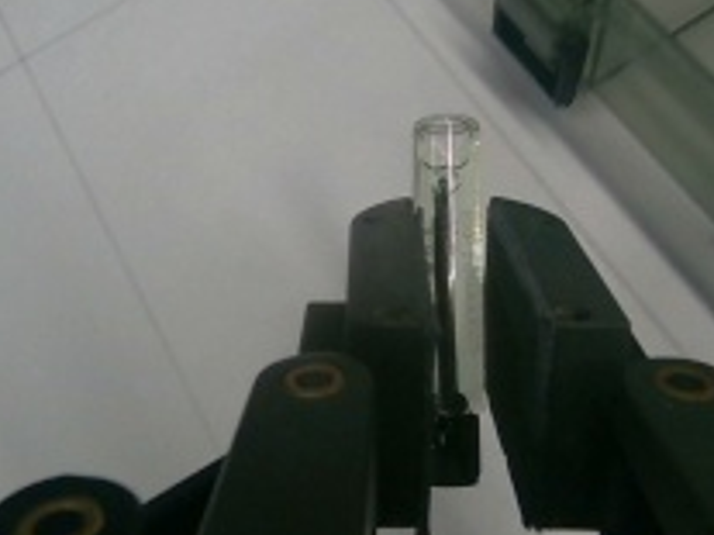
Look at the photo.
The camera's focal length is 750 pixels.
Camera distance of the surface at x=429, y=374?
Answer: Along the camera's viewing axis, the surface at x=429, y=374 is 7.8 centimetres out.
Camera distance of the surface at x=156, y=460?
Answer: Along the camera's viewing axis, the surface at x=156, y=460 is 16.4 centimetres out.
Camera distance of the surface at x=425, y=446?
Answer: Along the camera's viewing axis, the surface at x=425, y=446 is 7.8 centimetres out.
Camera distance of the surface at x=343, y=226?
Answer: Along the camera's viewing axis, the surface at x=343, y=226 is 17.5 centimetres out.
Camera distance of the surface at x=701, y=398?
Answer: Along the camera's viewing axis, the surface at x=701, y=398 is 6.9 centimetres out.
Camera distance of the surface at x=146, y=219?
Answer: Along the camera's viewing axis, the surface at x=146, y=219 is 18.4 centimetres out.
